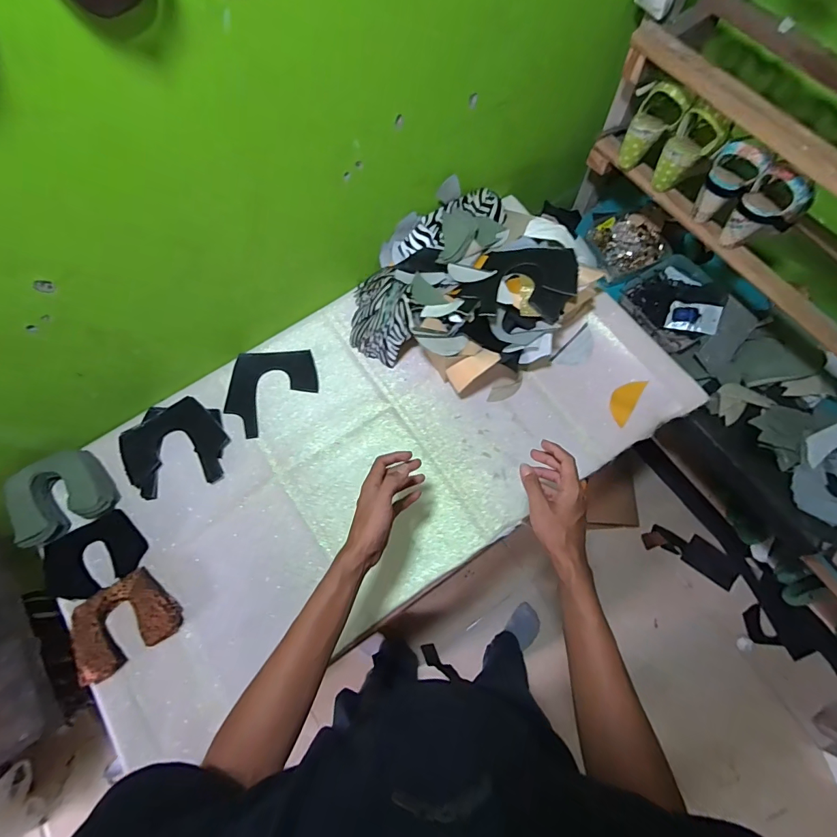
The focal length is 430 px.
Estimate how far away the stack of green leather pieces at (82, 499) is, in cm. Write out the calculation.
Endpoints: (9, 519), (106, 469)
True size ≈ 19.9 cm
Apparent size = √((106 − 9)² + (519 − 469)²) = 109 px
Distance from the camera = focal length × true size ÷ apparent size = 430 × 19.9 ÷ 109 = 78.5 cm
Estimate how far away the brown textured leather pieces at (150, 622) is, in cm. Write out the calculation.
Endpoints: (77, 670), (178, 602)
True size ≈ 20.7 cm
Apparent size = √((178 − 77)² + (670 − 602)²) = 122 px
Distance from the camera = focal length × true size ÷ apparent size = 430 × 20.7 ÷ 122 = 73.0 cm
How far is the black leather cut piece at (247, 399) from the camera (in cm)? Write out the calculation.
Endpoints: (227, 390), (318, 390)
True size ≈ 18.8 cm
Apparent size = 318 − 227 = 91 px
Distance from the camera = focal length × true size ÷ apparent size = 430 × 18.8 ÷ 91 = 88.8 cm
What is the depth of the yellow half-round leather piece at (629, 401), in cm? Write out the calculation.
Endpoints: (643, 381), (619, 427)
True size ≈ 10.3 cm
Apparent size = √((643 − 619)² + (427 − 381)²) = 52 px
Distance from the camera = focal length × true size ÷ apparent size = 430 × 10.3 ÷ 52 = 85.2 cm
